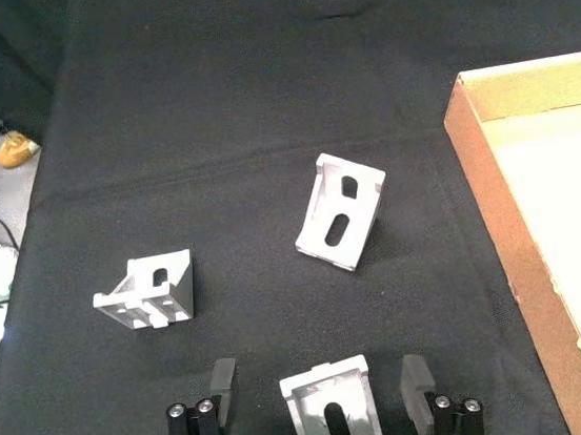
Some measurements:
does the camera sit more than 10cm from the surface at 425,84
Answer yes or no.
Yes
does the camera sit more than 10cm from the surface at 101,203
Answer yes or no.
Yes
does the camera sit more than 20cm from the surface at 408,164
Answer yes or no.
Yes
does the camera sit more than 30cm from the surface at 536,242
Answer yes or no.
No
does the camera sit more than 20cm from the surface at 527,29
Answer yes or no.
Yes
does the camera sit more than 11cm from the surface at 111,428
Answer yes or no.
Yes
